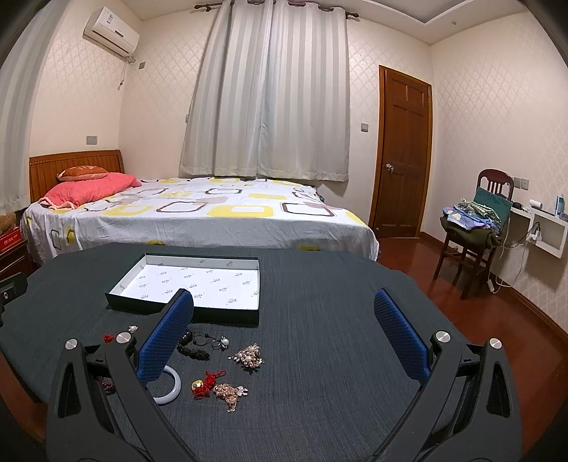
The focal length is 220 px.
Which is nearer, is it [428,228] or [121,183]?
[121,183]

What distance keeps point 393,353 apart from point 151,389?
383 millimetres

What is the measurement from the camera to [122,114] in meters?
1.749

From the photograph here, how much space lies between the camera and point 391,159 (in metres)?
2.159

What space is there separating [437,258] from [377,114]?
170.3 centimetres

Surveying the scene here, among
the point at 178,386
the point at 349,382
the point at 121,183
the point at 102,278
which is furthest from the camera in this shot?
the point at 121,183

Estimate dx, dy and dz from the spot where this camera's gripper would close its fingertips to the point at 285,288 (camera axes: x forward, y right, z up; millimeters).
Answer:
(369, 3, -100)

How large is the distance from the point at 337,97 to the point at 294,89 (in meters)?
0.451

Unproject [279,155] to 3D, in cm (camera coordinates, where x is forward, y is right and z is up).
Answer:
(201.1, -4.2, 70.3)

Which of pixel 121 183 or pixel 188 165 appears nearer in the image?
pixel 121 183

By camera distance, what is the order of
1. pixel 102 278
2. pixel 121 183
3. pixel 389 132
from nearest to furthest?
1. pixel 102 278
2. pixel 121 183
3. pixel 389 132

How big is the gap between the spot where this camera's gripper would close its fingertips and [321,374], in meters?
0.230

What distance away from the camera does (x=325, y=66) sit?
1.760 metres

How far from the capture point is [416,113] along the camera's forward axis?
2.011m

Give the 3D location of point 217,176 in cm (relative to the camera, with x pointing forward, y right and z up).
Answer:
(205.5, -65.7, 51.8)

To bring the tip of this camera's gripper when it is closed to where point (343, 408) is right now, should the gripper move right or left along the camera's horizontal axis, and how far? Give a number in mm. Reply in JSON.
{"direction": "right", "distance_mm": 76}

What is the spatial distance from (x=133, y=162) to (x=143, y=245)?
1.904 metres

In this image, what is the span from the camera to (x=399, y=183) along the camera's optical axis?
2.252m

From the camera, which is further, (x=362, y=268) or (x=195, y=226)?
(x=195, y=226)

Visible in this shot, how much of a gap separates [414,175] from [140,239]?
270.0cm

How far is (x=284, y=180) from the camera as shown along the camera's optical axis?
2.109m

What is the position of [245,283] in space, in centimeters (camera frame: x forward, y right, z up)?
(49.3, -9.1, -12.6)

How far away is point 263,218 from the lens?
77.4 cm

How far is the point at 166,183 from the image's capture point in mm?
1726

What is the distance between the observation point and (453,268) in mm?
1702

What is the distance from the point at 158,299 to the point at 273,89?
6.743ft

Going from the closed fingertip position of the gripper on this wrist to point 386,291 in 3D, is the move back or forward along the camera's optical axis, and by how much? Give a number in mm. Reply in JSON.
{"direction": "back", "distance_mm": 32}
